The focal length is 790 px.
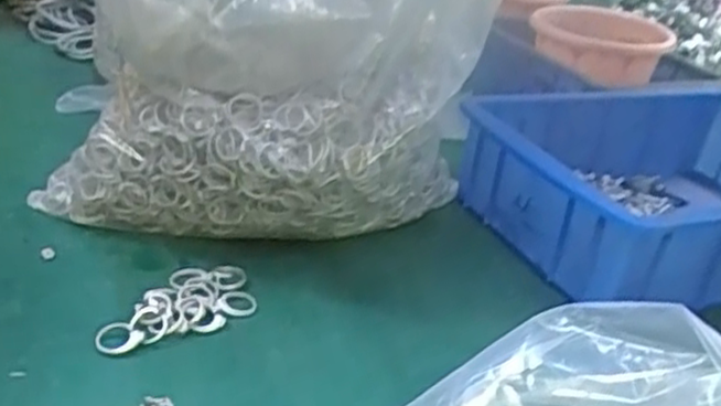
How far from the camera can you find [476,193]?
622 mm

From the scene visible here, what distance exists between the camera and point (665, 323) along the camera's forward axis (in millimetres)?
259

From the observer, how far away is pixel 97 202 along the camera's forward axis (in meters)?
0.51

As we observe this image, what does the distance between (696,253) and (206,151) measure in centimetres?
31.1

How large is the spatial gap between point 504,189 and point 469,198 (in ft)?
0.17

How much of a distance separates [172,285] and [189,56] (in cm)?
13.6

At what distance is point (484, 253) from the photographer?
0.58 metres

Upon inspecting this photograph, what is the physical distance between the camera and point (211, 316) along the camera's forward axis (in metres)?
0.45

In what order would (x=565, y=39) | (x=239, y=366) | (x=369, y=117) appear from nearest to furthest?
(x=239, y=366), (x=369, y=117), (x=565, y=39)

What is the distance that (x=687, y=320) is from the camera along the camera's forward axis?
0.839ft

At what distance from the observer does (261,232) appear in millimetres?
517

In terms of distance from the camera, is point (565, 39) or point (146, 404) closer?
point (146, 404)

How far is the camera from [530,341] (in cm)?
26.8

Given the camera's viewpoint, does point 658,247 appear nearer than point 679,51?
Yes

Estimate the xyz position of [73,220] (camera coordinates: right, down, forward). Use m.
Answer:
(-0.195, 0.012, 0.524)

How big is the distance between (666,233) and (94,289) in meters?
0.34

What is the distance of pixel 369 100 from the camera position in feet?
1.54

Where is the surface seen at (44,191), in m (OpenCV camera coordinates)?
(-0.218, -0.008, 0.533)

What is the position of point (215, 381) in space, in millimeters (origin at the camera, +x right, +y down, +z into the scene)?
(-78, 95, 415)

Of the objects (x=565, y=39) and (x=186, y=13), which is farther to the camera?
(x=565, y=39)

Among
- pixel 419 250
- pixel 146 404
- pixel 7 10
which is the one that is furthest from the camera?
pixel 7 10

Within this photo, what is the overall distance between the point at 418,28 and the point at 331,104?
68mm

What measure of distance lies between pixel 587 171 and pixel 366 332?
1.013ft
